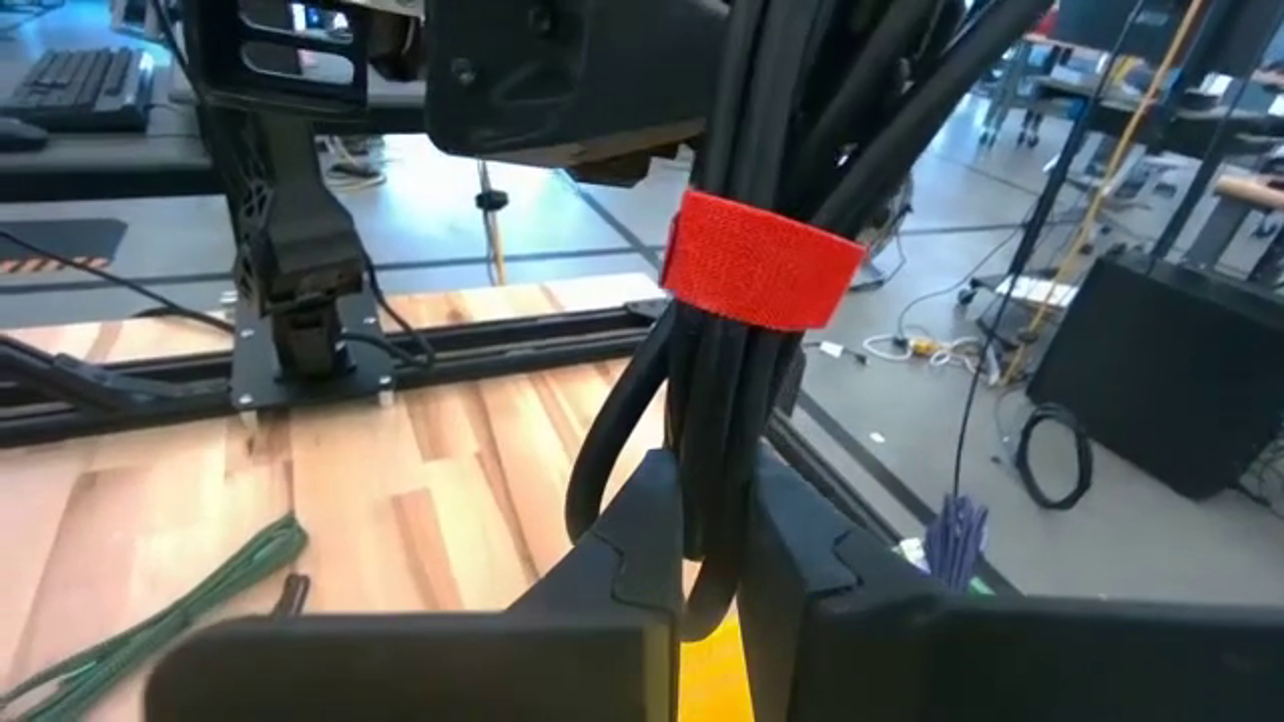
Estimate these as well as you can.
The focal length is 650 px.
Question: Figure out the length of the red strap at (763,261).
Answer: about 1.0 inches

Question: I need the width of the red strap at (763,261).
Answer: about 0.6 inches

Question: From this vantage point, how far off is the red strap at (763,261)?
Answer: about 3.3 inches

